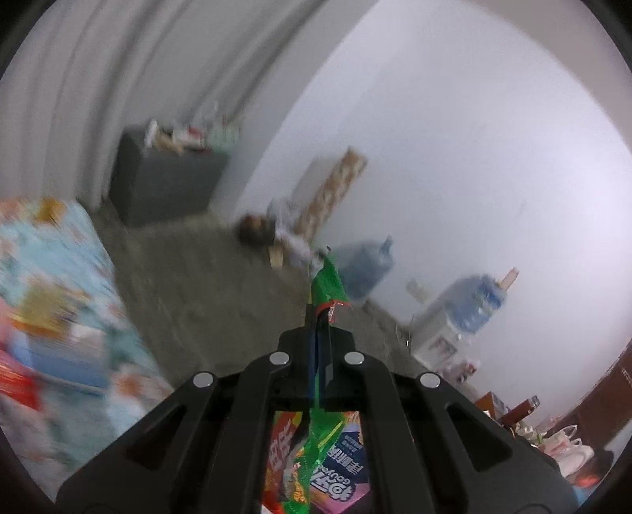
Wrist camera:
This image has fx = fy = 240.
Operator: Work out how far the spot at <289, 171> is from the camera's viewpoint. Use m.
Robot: 1.672 metres.
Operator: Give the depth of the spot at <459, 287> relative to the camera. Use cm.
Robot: 154.8 centimetres.
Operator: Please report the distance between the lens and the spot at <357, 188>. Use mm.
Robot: 1665 millimetres.
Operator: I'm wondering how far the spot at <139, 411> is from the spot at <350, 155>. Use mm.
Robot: 1606 millimetres.
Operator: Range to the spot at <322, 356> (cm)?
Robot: 8.6 centimetres.
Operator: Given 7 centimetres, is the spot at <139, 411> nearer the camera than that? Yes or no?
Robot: No.
